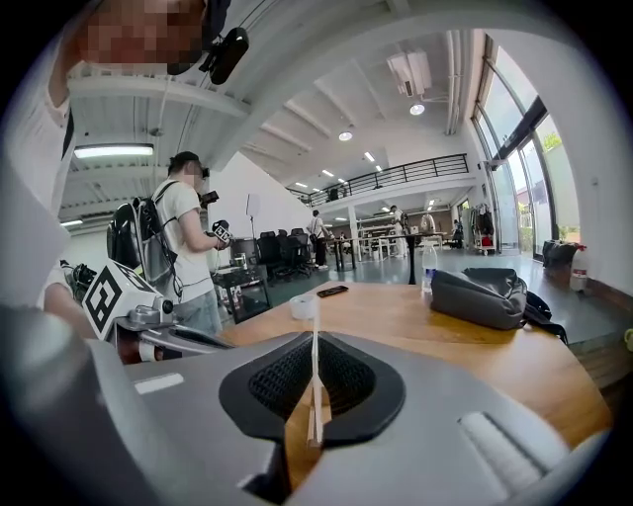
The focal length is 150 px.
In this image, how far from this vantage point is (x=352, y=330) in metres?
0.413

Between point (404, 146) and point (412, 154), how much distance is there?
1.421ft

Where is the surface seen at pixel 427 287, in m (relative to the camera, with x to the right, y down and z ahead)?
(0.492, 0.136, 0.562)

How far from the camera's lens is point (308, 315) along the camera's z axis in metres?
0.533

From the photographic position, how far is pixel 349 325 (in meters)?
0.444

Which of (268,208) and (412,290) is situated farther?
(268,208)

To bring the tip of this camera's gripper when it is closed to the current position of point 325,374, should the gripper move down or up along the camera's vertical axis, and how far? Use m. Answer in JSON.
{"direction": "down", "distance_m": 0.029}

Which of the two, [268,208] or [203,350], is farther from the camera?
[268,208]

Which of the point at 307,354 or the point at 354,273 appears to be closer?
the point at 307,354

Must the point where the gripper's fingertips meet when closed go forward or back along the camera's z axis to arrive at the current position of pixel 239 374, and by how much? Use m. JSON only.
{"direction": "back", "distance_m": 0.059}

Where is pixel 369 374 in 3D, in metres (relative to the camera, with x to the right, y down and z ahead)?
(0.024, 0.052, 0.054)

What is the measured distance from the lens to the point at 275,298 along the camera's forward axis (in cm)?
210.0

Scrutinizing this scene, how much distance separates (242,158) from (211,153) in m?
1.204

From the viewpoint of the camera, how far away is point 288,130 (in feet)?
13.813

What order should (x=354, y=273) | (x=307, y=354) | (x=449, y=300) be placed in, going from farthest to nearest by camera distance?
(x=354, y=273) > (x=449, y=300) > (x=307, y=354)

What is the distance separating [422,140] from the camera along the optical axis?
3.838 metres

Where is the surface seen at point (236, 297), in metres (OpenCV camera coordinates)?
(-1.051, 0.555, 1.813)

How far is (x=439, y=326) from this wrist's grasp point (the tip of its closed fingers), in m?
0.449

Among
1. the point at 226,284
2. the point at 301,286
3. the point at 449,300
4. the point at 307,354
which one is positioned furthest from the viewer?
the point at 301,286

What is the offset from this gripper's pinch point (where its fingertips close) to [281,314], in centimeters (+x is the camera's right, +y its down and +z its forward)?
(-13.6, 18.9, 47.8)

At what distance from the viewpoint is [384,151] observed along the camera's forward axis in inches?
194.16

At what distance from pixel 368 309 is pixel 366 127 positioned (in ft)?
20.847

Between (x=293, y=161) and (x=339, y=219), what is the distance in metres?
3.305

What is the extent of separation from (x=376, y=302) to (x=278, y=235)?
2908 mm

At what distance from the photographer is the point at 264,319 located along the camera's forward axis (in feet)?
1.810

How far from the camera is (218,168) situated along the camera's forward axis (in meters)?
2.239

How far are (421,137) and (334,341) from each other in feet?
22.238
